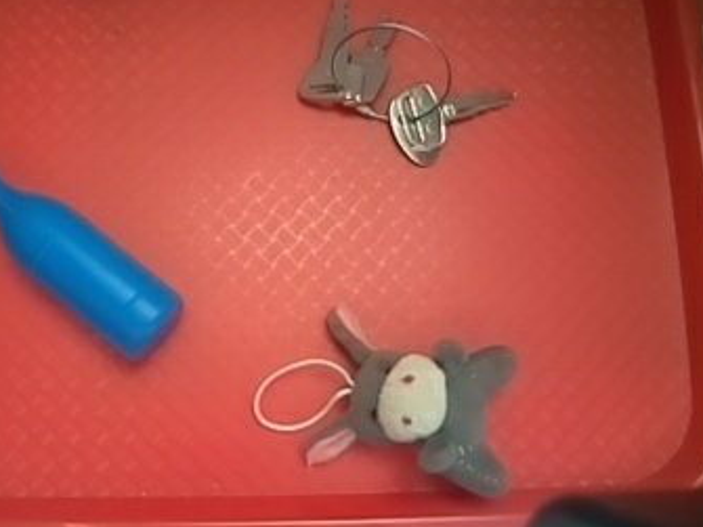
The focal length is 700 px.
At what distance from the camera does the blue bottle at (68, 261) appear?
253mm

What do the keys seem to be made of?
Silvery metal

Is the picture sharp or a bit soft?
It is a bit soft and low in detail, though the main objects are still easy to make out.

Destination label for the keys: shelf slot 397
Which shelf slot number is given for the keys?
Slot 397

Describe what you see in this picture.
A red tray holds a ring of keys, a blue bottle-shaped object and a small grey plush animal with a cord loop.

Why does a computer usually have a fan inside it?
The fan moves air through the computer to keep its parts from overheating.

